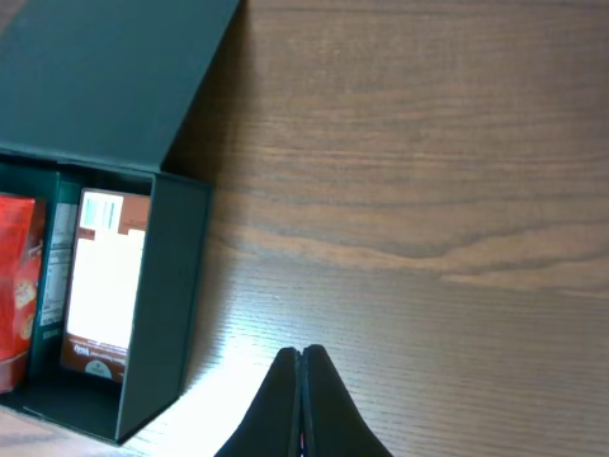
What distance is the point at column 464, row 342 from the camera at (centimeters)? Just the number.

29.2

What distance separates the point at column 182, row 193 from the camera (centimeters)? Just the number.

28.9

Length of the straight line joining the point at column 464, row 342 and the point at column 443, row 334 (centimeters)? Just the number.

1.5

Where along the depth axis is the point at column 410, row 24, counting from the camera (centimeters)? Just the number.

30.0

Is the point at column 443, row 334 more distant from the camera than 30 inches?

no

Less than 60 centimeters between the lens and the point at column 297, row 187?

yes

